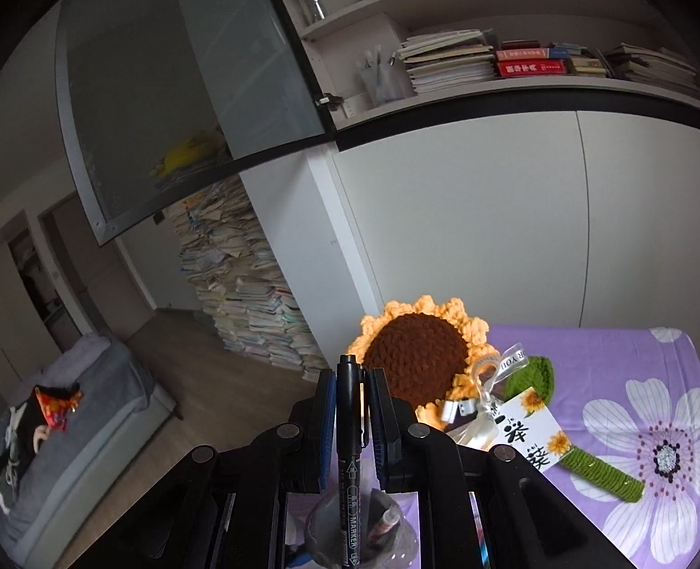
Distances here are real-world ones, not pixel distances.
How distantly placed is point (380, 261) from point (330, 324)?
254 mm

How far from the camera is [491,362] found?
273 millimetres

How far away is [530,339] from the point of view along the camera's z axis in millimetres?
343

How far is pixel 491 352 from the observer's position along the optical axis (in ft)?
0.945

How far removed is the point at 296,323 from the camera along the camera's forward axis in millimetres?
1075

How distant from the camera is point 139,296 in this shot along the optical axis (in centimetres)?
297.0

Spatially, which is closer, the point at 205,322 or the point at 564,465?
the point at 564,465

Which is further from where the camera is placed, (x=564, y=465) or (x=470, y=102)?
(x=470, y=102)

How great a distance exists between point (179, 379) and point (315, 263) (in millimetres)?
1474

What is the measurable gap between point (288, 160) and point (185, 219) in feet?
2.689

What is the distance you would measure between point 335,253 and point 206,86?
476mm

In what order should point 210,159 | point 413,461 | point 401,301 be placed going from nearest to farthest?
point 413,461, point 210,159, point 401,301

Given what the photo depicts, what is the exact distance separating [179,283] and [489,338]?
8.713ft

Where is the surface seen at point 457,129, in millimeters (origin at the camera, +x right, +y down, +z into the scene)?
(199, -292, 442)

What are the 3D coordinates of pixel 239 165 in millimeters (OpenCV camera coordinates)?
(-176, -193, 401)

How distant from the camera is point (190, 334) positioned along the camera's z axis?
2.077 meters

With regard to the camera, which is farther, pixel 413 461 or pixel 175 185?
pixel 175 185

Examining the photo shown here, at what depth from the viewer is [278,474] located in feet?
0.193

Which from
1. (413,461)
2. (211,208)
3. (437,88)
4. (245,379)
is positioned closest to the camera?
(413,461)

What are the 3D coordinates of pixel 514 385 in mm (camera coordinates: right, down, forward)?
(184, 109, 261)

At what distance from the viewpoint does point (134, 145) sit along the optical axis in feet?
0.947

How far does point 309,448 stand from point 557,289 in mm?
629

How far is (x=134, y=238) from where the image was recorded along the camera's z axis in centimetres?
242.6
